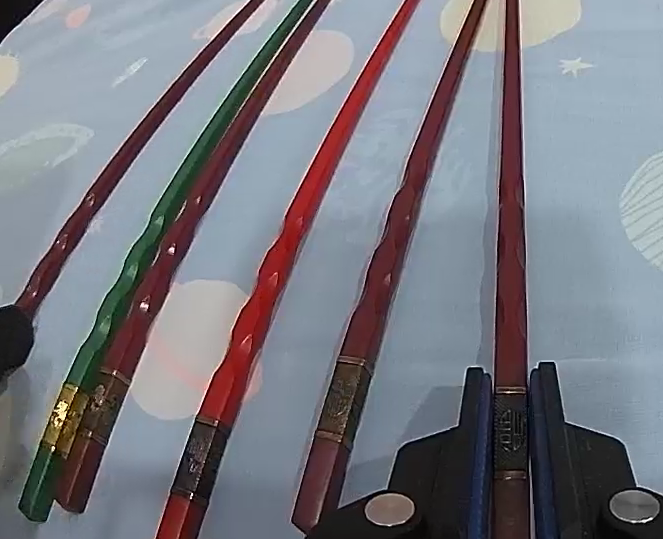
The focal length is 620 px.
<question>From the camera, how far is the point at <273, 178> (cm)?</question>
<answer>about 19.3 centimeters</answer>
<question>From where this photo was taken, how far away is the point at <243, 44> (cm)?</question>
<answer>about 25.1 centimeters</answer>
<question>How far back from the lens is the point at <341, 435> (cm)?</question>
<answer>about 13.4 centimeters</answer>
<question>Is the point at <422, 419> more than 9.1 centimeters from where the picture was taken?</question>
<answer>yes</answer>
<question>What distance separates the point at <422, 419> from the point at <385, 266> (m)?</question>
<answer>about 0.041 meters</answer>
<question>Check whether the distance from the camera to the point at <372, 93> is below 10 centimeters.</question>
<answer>no</answer>
